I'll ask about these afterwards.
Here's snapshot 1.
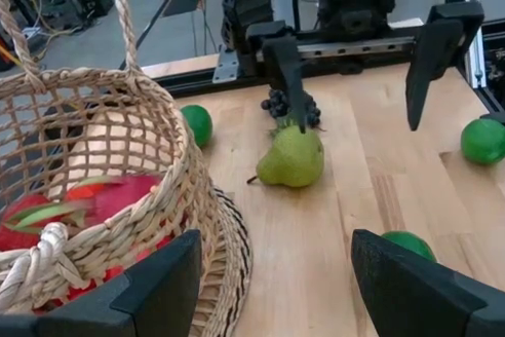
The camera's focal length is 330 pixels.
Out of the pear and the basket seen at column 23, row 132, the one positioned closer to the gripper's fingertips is the pear.
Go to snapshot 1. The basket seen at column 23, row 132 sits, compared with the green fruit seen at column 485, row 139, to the left in the photo.
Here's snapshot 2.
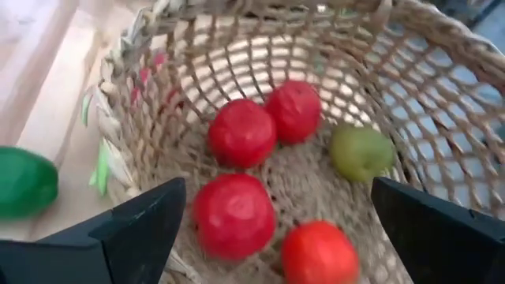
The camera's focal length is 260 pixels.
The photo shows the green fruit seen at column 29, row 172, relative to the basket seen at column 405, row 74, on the left.
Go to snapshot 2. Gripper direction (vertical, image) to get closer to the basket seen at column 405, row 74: up.
